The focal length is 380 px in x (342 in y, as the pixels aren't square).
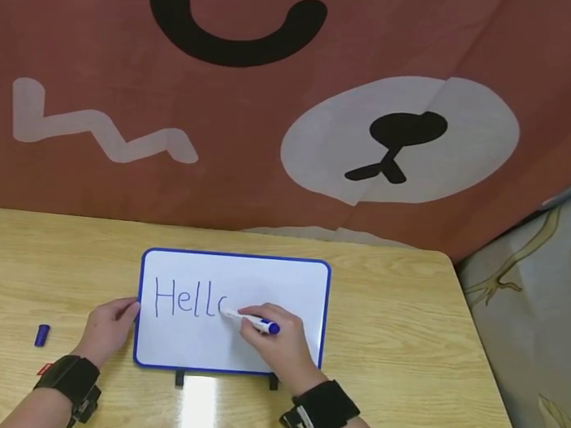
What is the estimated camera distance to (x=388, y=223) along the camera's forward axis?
0.795m

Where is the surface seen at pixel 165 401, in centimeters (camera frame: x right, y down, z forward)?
(-18.4, 32.5, 56.9)

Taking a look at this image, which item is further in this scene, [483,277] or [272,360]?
[483,277]

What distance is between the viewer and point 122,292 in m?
0.677

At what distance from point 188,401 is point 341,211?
218.1 centimetres

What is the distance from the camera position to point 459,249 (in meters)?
0.870

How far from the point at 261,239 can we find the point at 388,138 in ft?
1.176

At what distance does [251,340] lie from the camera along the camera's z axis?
0.507 meters

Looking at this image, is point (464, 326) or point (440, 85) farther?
point (464, 326)

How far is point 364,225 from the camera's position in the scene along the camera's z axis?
80.4 cm

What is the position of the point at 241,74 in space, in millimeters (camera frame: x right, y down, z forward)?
(-55, -191, 475)

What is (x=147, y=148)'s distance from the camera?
0.569m

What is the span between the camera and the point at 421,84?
0.511 m

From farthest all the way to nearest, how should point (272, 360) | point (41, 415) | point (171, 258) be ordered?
point (171, 258)
point (272, 360)
point (41, 415)

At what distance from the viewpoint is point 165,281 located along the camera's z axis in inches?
22.73

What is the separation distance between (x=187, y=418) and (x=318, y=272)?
2157 mm

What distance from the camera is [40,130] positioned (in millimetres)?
541

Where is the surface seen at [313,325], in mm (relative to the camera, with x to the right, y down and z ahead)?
(44, 199, 627)

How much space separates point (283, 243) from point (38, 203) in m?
0.519

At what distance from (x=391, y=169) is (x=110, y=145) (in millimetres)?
447

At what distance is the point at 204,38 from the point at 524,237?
26.89 inches

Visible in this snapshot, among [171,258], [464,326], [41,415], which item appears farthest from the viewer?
[464,326]

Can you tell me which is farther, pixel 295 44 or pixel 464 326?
pixel 464 326
